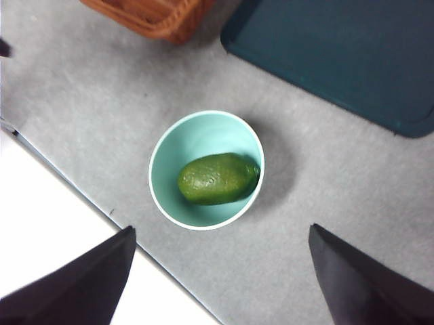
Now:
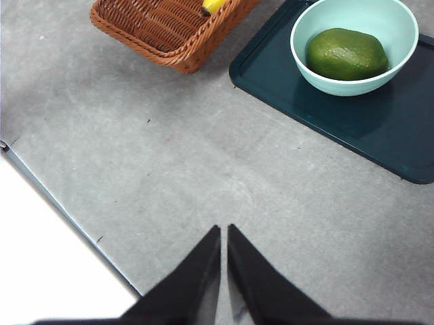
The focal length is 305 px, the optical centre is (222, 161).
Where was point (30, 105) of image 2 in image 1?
[31, 88]
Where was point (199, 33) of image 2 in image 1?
[186, 1]
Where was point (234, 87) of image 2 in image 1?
[227, 54]
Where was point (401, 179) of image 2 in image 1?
[394, 134]
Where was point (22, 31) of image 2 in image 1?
[13, 14]
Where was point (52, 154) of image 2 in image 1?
[58, 135]
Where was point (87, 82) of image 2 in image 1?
[83, 60]
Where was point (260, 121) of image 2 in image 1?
[254, 87]
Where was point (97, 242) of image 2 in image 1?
[109, 215]
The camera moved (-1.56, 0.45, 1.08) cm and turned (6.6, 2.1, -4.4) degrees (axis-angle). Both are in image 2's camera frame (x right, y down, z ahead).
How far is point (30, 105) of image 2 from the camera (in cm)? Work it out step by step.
In image 1: (31, 88)
Lens distortion: small
Corrected for the turn = (31, 88) rotated by (-6.6, -2.1, 4.4) degrees = (25, 108)
Parallax in x = 25 − 30 = -5 px, too small to triangulate
Depth ≈ 47.3 cm
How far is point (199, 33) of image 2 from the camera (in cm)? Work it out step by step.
In image 1: (186, 1)
Lens distortion: small
Corrected for the turn = (186, 1) rotated by (-6.6, -2.1, 4.4) degrees = (187, 40)
Parallax in x = 187 − 199 = -12 px
Pixels from centre = 187 − 222 = -35 px
Depth = (focal length × move right − pixels from centre × move ahead) ÷ parallax = (305 × (-1.56) − (-35) × 1.08) ÷ (-12) = (-475.8 − (-37.8)) ÷ (-12) = -438 ÷ (-12) = 36.5 cm
